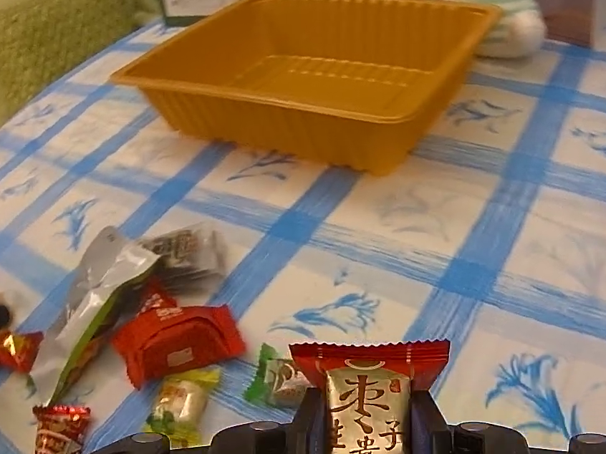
The vector from the orange tray at (296, 115) to the silver-green pouch at (104, 296) has a length of 16.4 cm.
Seen from the camera, the orange tray lies at a depth of 33.4 cm.
Measured across, the red packet comes to 3.3 cm.
